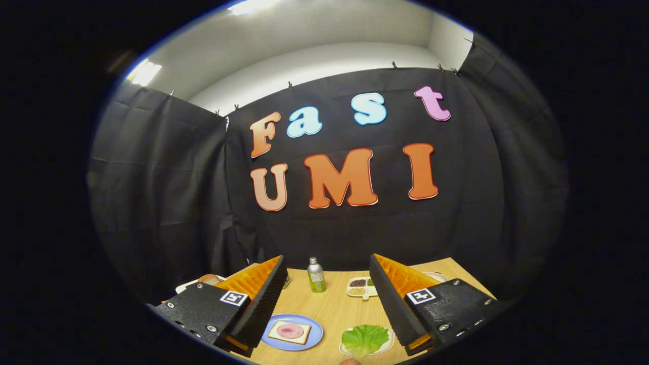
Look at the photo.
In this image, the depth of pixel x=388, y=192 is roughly 0.78 m.
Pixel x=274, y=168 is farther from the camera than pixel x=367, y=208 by 0.19 m.
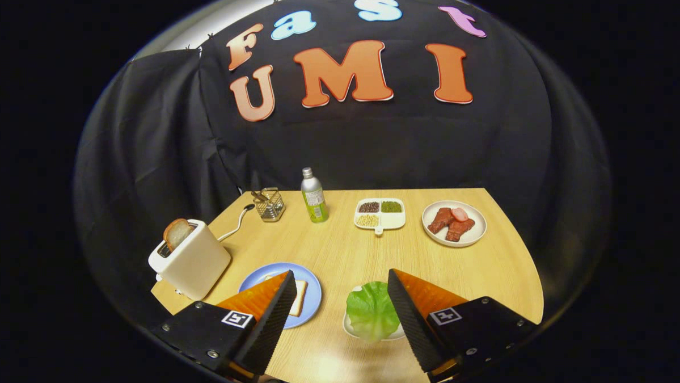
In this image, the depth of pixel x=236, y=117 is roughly 0.84 m.
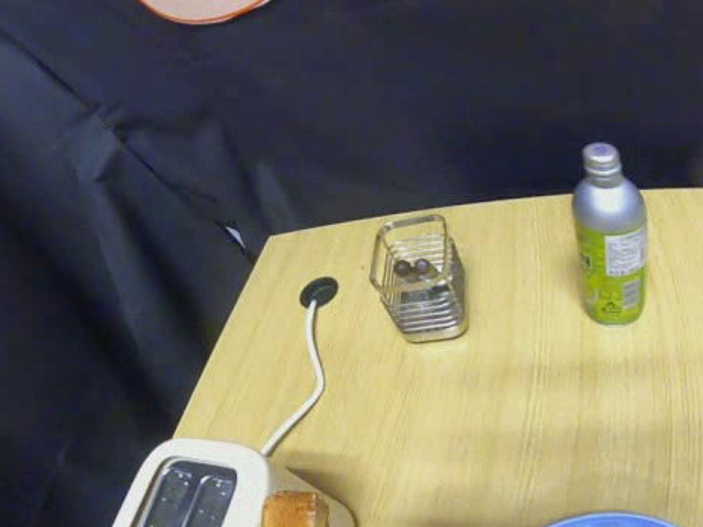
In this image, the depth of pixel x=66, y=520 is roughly 0.66 m.
